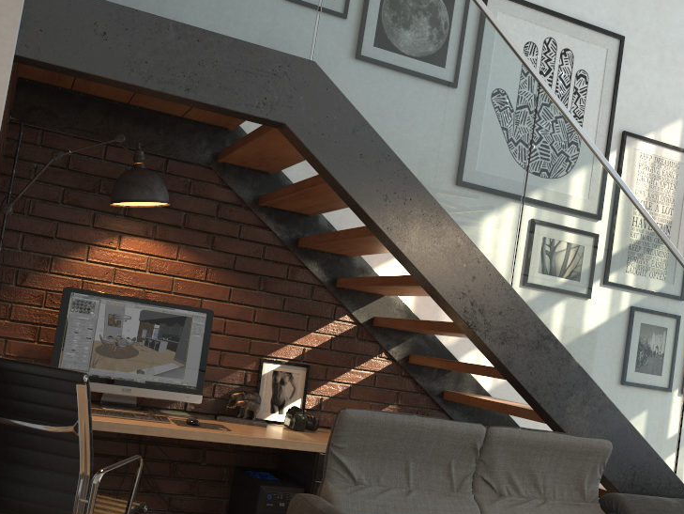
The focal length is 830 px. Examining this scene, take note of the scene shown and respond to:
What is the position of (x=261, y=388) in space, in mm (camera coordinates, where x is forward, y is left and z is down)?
(4321, 421, 685)

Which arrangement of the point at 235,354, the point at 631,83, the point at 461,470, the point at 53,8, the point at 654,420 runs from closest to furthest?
the point at 53,8, the point at 461,470, the point at 654,420, the point at 235,354, the point at 631,83

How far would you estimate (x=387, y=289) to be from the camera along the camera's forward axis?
4151mm

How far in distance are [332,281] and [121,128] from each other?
134 cm

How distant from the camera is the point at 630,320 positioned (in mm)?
3829

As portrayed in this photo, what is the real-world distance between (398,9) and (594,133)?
2243 millimetres

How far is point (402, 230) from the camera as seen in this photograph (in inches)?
132

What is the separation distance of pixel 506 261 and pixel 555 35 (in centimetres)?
215

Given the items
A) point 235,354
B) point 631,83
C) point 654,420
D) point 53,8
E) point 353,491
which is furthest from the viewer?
point 631,83

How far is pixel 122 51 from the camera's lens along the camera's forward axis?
9.69ft

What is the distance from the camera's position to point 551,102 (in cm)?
370

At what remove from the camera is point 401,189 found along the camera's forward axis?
3.35 m

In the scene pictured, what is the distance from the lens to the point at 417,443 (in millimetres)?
3194

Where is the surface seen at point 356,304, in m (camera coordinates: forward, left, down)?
(4.55, -0.08, 0.26)

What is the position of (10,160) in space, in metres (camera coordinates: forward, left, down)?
(3.93, 1.55, -0.45)

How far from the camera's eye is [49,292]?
3966mm

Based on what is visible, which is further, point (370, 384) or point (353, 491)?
point (370, 384)

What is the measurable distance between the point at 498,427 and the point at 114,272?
2005mm

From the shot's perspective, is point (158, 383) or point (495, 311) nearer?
point (495, 311)

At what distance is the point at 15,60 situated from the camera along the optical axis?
289cm

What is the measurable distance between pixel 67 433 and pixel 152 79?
1.28m

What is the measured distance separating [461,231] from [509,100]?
2.10ft

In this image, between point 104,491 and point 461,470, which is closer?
point 461,470
